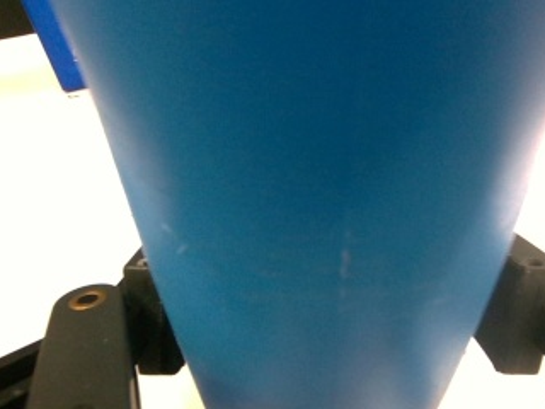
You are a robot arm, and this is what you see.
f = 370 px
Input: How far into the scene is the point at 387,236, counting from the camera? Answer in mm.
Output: Close to 41 mm.
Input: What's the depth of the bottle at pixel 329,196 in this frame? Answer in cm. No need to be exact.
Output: Maybe 4 cm.
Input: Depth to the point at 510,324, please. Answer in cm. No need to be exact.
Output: I'd say 7 cm.
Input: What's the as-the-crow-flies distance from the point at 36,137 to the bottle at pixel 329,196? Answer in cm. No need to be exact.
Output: Close to 31 cm.
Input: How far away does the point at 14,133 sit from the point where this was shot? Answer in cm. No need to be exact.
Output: Around 29 cm.
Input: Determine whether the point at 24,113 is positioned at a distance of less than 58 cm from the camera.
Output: yes
